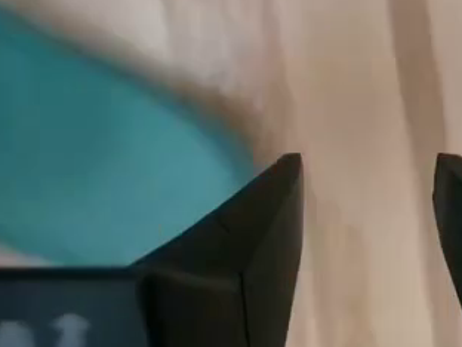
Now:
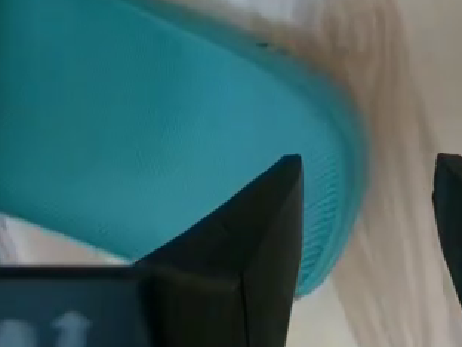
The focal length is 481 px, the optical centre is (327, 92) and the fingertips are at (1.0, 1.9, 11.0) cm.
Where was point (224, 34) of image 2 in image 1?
[151, 90]
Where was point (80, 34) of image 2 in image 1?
[31, 84]
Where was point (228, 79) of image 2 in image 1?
[151, 129]
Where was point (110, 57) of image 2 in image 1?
[54, 104]
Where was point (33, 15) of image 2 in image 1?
out of view
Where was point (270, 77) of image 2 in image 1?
[186, 127]
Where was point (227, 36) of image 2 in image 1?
[154, 91]
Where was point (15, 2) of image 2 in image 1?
out of view
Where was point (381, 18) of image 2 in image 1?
[275, 90]
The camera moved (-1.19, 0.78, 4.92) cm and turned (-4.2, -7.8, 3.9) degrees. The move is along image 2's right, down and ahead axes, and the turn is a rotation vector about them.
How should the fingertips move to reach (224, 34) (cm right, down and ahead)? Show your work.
In image 1: (151, 90)
Lens distortion: small
Without the rotation = (151, 90) rotated by (4.2, 7.8, -3.9) degrees = (221, 65)
Disparity in y = 65 - 34 = 31 px
Pixels from centre = 65 - 92 = -27 px
Depth = (focal length * move down - pixels from centre * move ahead) / disparity = (481 * 0.78 - (-27) * 4.92) / 31 = (375.18 - (-132.84)) / 31 = 508.02 / 31 = 16.4 cm
Right of the camera = (x - centre x) * depth / focal length = (224 - 327) * 16.4 / 481 = -3.5 cm
Down from the camera = (y - centre y) * depth / focal length = (34 - 92) * 16.4 / 481 = -2.0 cm
Offset = (right, down, depth) - fingertips = (-3.5, -2.0, 16.4) - (1.0, 1.9, 11.0) = (-4.5, -3.9, 5.4) cm
Between the fingers? no
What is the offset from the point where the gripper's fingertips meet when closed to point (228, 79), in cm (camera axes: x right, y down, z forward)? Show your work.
In image 1: (151, 129)
Lens distortion: small
Without the rotation = (151, 129) rotated by (4.2, 7.8, -3.9) degrees = (224, 102)
Disparity in y = 102 - 79 = 23 px
Pixels from centre = 102 - 92 = 10 px
Depth = (focal length * move down - pixels from centre * move ahead) / disparity = (481 * 0.78 - 10 * 4.92) / 23 = (375.18 - 49.2) / 23 = 325.98 / 23 = 14.2 cm
Right of the camera = (x - centre x) * depth / focal length = (228 - 327) * 14.2 / 481 = -2.9 cm
Down from the camera = (y - centre y) * depth / focal length = (79 - 92) * 14.2 / 481 = -0.4 cm
Offset = (right, down, depth) - fingertips = (-2.9, -0.4, 14.2) - (1.0, 1.9, 11.0) = (-3.9, -2.3, 3.2) cm
Between the fingers? no
